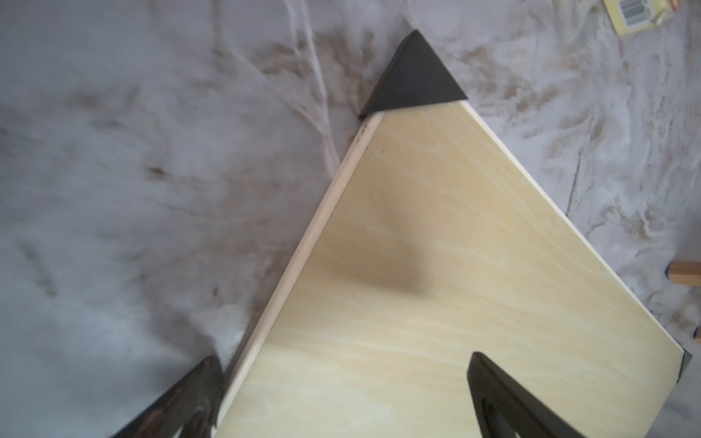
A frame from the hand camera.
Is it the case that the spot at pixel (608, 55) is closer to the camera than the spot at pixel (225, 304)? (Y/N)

N

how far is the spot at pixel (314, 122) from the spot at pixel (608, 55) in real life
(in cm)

Looks like 17.3 cm.

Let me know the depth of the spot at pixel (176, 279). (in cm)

That's 8.4 cm.

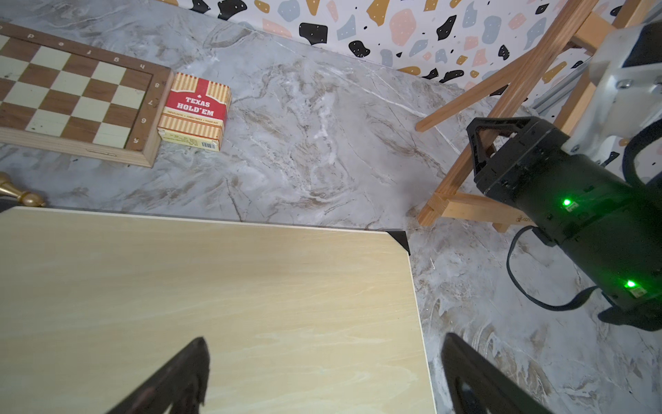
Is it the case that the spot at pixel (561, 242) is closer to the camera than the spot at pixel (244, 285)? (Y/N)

Y

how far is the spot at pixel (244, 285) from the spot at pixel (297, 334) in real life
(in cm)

Looks like 7.5 cm.

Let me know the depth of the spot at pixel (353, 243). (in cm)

That's 31.0 cm.

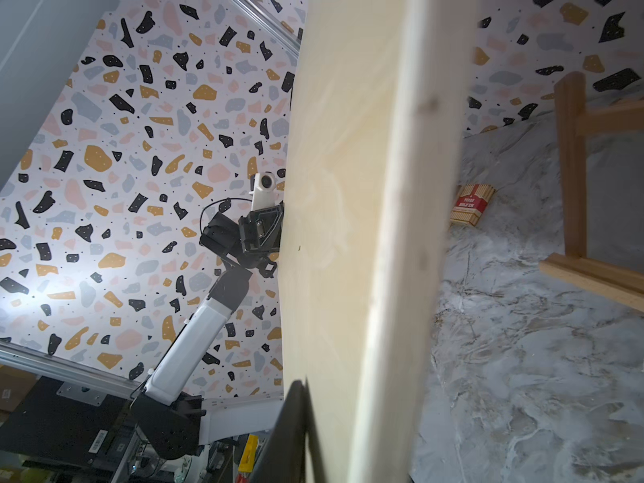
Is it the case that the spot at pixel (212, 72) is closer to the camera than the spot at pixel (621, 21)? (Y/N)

N

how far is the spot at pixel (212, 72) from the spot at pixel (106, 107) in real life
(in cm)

Looks like 28.2 cm.

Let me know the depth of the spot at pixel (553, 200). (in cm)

That's 46.1 cm.

